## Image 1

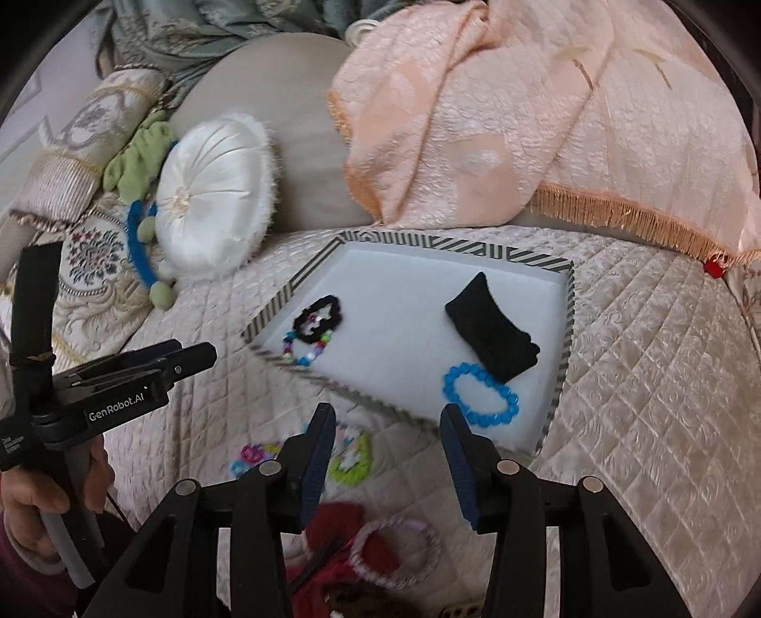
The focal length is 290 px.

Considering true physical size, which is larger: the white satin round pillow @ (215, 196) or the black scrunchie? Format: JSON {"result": "white satin round pillow"}
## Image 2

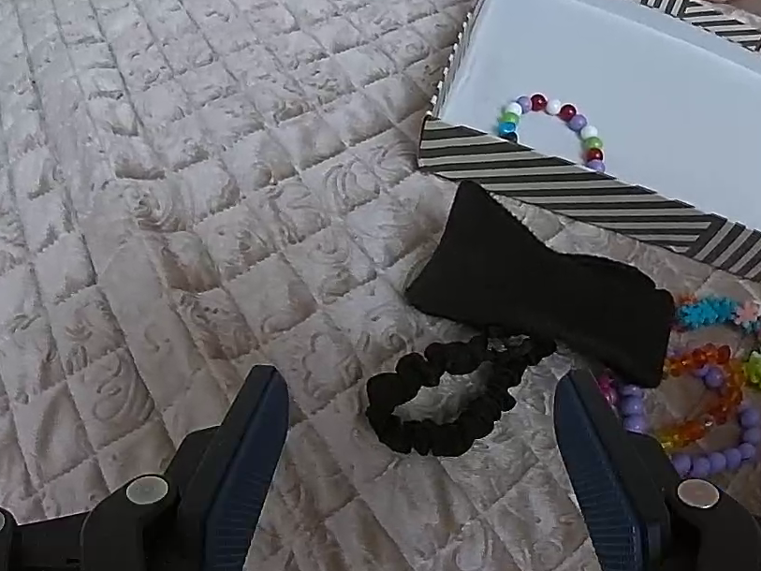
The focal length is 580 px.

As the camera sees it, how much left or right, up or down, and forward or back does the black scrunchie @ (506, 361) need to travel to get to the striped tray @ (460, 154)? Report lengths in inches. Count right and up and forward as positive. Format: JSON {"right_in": -0.5, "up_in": 3.4, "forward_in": 2.4}
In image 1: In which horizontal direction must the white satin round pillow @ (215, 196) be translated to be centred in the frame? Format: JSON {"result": "right"}
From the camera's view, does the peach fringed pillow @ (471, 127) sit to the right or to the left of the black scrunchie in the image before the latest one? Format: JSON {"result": "right"}
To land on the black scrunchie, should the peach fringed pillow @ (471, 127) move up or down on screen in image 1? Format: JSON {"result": "down"}
